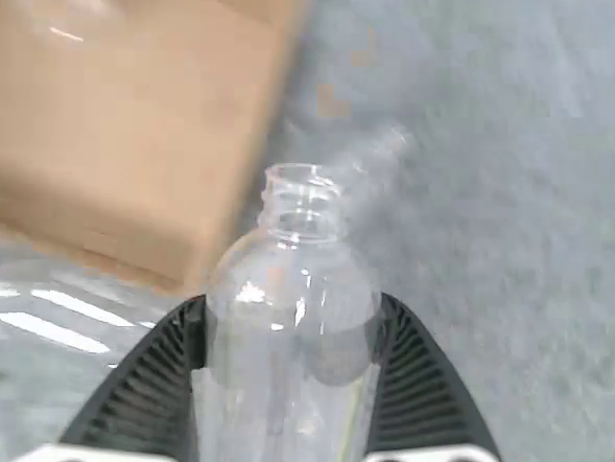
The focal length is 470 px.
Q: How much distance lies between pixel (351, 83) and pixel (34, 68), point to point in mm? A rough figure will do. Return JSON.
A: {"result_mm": 171}
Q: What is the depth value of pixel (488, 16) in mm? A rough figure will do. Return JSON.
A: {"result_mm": 282}
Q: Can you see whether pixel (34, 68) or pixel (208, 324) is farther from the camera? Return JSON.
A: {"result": "pixel (34, 68)"}
